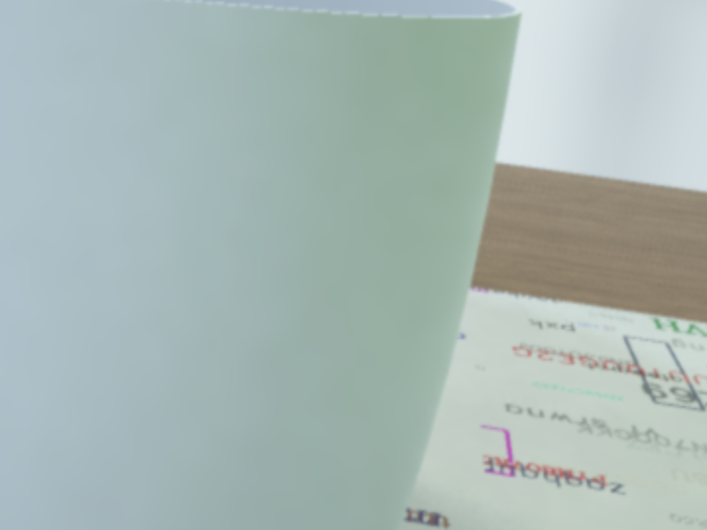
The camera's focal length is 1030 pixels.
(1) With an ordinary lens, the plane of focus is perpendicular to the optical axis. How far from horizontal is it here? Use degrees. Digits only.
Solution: 71
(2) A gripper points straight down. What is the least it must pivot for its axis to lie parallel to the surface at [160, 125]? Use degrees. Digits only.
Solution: 0
